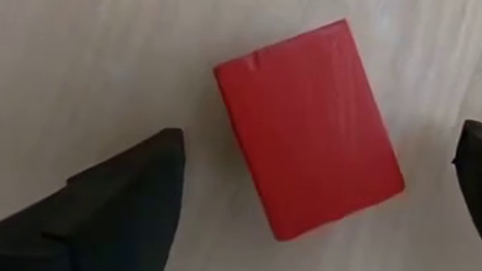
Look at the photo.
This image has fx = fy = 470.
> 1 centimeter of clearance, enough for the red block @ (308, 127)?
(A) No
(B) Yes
(A)
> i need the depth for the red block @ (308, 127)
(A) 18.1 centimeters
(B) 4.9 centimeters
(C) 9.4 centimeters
(C)
